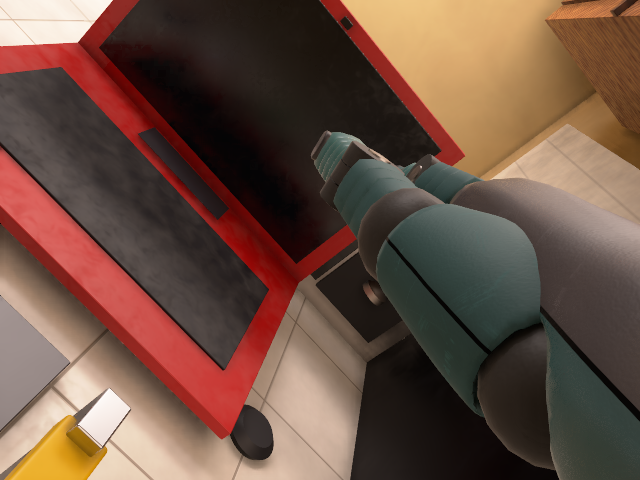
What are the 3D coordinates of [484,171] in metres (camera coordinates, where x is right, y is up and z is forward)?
(0.963, 0.401, 3.255)

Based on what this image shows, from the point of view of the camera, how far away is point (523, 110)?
3.102m

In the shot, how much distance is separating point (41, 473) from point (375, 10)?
3038mm

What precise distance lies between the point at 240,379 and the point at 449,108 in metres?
2.588

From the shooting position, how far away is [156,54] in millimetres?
1179

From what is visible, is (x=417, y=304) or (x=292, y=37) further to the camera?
(x=292, y=37)

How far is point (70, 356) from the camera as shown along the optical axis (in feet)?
2.534

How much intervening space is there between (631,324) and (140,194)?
102.8 cm

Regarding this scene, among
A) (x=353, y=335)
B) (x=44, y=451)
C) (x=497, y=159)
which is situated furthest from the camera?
(x=497, y=159)

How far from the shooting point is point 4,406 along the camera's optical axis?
24.56 inches

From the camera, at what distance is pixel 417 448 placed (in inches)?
40.55

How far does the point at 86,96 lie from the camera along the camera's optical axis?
1.081 m

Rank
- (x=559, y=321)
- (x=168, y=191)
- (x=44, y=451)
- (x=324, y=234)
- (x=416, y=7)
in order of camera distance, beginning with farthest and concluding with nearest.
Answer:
(x=416, y=7)
(x=324, y=234)
(x=168, y=191)
(x=44, y=451)
(x=559, y=321)

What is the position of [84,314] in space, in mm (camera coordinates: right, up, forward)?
(-355, -112, 837)

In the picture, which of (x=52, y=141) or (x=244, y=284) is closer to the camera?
(x=52, y=141)

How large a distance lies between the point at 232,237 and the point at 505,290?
1141 mm

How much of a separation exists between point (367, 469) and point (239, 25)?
0.924 m

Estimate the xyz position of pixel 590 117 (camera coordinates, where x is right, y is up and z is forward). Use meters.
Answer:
(1.344, 0.609, 2.763)

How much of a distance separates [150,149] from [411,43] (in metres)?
2.277

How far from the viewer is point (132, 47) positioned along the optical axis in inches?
46.51

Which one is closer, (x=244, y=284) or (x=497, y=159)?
(x=244, y=284)

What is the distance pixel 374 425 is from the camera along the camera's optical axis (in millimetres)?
1204

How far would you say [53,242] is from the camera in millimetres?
790
